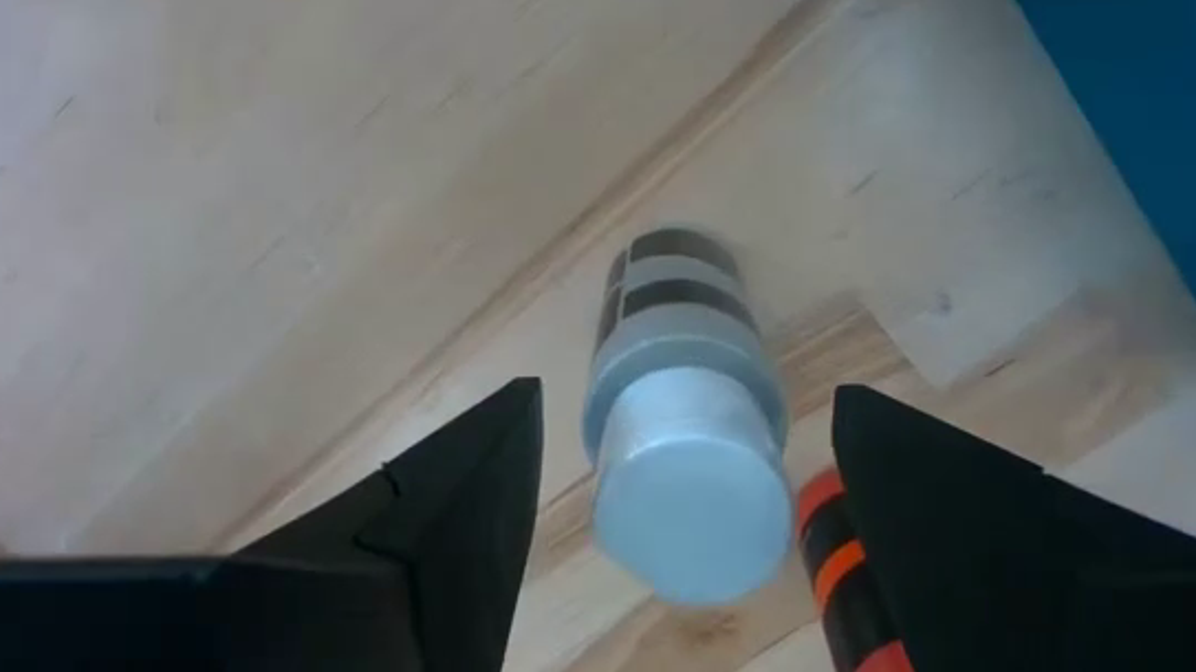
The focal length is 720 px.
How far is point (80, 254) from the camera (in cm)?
19.1
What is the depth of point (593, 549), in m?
0.22
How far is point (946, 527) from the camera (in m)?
0.08
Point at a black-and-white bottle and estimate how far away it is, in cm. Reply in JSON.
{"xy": [681, 413], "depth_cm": 9.4}
